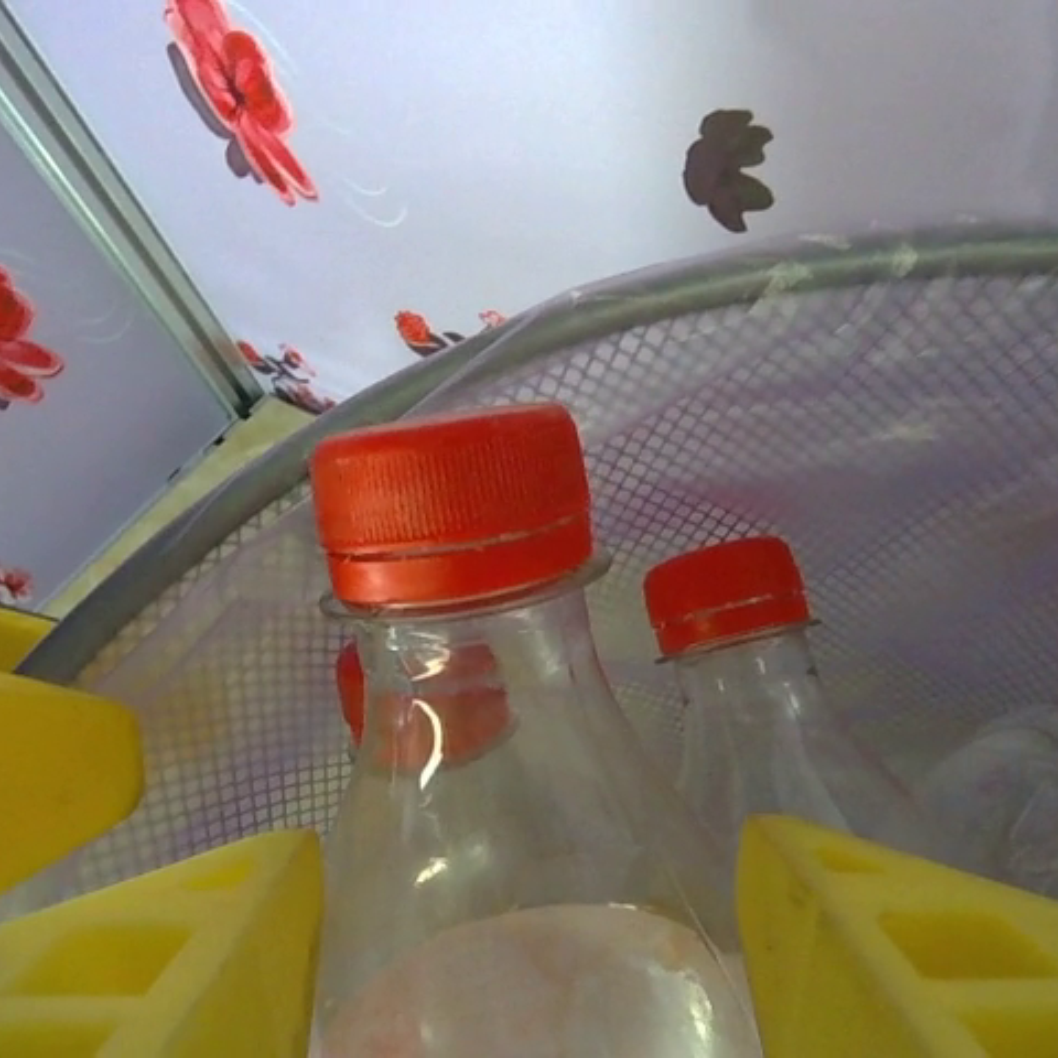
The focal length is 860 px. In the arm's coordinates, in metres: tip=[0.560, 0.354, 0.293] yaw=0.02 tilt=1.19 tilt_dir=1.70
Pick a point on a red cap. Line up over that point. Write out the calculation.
Red cap: at (455, 514)
Where the gripper would land: (531, 866)
Gap right in the image ≈ 0.003 m
Gap up in the image ≈ 0.020 m
Image right, in the arm's axes = (cos(yaw), sin(yaw)) = (cos(0.02), sin(0.02)) = (1.000, 0.020)
Image up, in the arm's axes = (-sin(yaw), cos(yaw)) = (-0.020, 1.000)
Move = gap right × image right + gap up × image up = 0.003 × (1.000, 0.020) + 0.020 × (-0.020, 1.000) = (0.003, 0.020) m
New position = tip + move = (0.560, 0.354) + (0.003, 0.020) = (0.563, 0.374) m
Distance to move = √(0.003² + 0.020²) = 0.02022 m
Lined up before the move (within 0.02 m)? 0.02022 ≥ 0.02, so no
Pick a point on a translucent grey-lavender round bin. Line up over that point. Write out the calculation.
Translucent grey-lavender round bin: at (730, 276)
Where the gripper would land: (531, 866)
Gap right in the image ≈ 0.039 m
Gap up in the image ≈ 0.084 m
Image right, in the arm's axes = (cos(yaw), sin(yaw)) = (cos(0.02), sin(0.02)) = (1.000, 0.020)
Image up, in the arm's axes = (-sin(yaw), cos(yaw)) = (-0.020, 1.000)
Move = gap right × image right + gap up × image up = 0.039 × (1.000, 0.020) + 0.084 × (-0.020, 1.000) = (0.037, 0.085) m
New position = tip + move = (0.560, 0.354) + (0.037, 0.085) = (0.597, 0.439) m
Distance to move = √(0.037² + 0.085²) = 0.093 m
Lined up before the move (within 0.02 m)? 0.093 ≥ 0.02, so no
